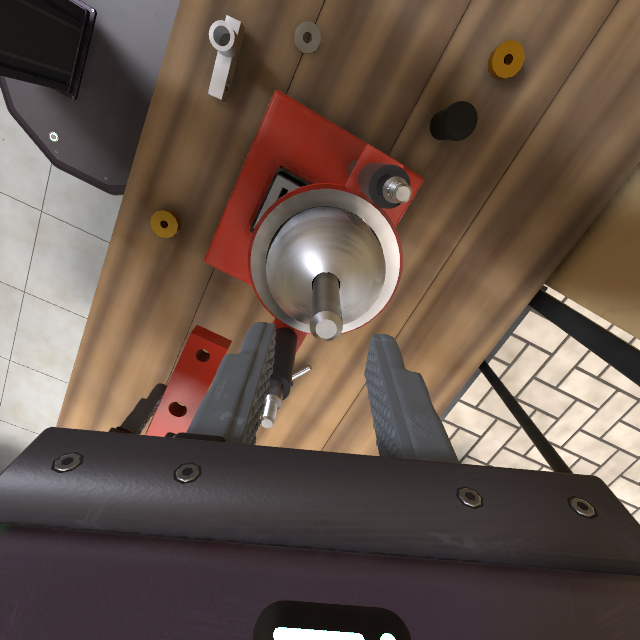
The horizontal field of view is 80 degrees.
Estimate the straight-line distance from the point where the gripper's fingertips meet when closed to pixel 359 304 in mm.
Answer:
95

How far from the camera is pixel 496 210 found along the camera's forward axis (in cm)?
42.2

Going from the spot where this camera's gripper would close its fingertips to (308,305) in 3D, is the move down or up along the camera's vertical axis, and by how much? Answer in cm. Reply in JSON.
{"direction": "up", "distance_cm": 2.2}

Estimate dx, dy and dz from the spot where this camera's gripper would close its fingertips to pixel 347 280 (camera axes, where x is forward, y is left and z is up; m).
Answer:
(0.076, -0.017, 0.037)

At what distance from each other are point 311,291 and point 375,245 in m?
0.05

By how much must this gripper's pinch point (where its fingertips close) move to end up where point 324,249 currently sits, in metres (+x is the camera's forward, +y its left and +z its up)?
(0.072, -0.002, 0.056)

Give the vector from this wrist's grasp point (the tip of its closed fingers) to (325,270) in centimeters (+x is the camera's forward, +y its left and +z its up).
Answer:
(7.2, -0.3, 4.3)

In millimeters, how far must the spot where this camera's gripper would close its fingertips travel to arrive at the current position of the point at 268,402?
74

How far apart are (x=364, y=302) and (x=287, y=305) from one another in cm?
5.1

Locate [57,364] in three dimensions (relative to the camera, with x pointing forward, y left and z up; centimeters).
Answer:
(141.0, 97.2, -16.5)

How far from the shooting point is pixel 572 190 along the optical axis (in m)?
0.41

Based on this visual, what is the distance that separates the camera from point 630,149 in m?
0.40

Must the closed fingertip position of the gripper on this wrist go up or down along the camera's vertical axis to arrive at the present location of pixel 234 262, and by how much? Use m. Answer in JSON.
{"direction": "up", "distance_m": 0.076}

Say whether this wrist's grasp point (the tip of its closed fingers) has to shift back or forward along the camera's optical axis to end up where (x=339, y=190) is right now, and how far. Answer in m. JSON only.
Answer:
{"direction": "forward", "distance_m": 0.092}

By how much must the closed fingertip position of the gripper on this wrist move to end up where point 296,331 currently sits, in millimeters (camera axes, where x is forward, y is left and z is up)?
(138, 19, 3)

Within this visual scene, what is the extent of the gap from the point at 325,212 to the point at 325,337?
103 millimetres

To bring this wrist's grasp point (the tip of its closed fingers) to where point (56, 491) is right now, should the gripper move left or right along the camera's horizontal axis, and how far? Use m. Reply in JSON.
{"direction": "left", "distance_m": 0.043}

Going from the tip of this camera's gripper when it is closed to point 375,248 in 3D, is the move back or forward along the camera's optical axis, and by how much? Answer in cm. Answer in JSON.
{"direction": "forward", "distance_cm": 8.7}

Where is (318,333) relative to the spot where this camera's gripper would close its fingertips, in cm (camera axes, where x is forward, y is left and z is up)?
(1.6, 0.1, 0.6)

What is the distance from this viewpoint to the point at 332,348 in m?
0.49
